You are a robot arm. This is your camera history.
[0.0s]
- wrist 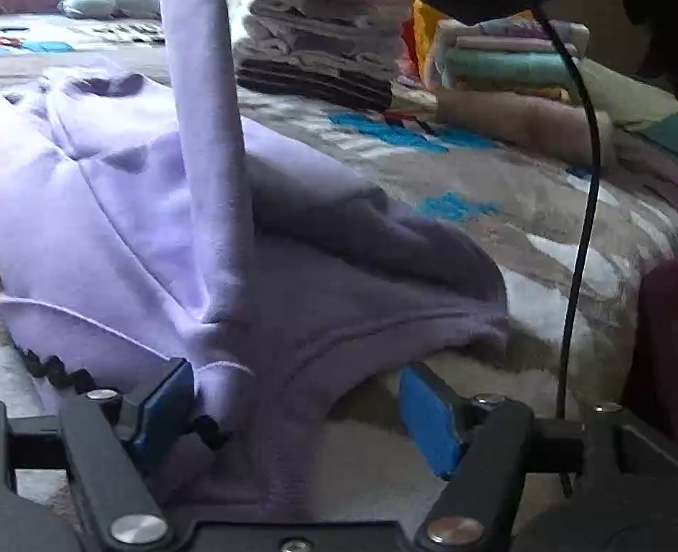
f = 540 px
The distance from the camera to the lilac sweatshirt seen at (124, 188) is 249 mm.
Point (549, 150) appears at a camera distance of 622 mm.
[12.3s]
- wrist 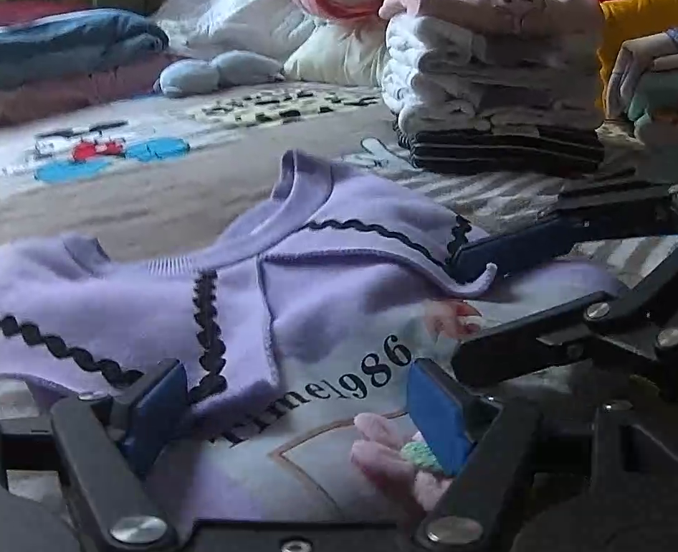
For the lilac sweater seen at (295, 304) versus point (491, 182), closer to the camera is the lilac sweater seen at (295, 304).
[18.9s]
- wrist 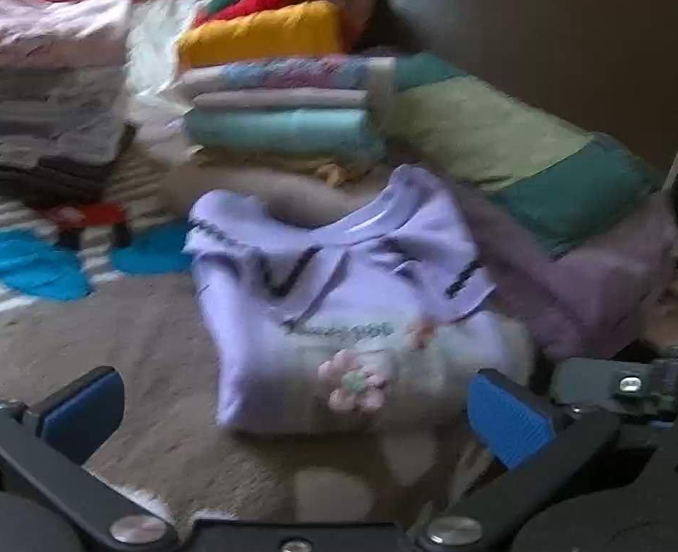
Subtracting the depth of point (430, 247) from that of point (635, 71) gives 366 mm.
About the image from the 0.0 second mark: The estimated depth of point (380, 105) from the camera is 632 mm.
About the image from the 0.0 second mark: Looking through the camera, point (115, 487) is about 67 mm away.
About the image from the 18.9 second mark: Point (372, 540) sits 62 mm from the camera.
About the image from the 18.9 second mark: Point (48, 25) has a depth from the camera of 423 mm.
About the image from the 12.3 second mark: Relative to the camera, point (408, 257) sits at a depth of 207 mm.
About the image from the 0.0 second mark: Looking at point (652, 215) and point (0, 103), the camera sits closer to point (0, 103).
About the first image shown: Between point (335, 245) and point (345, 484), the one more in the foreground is point (345, 484).
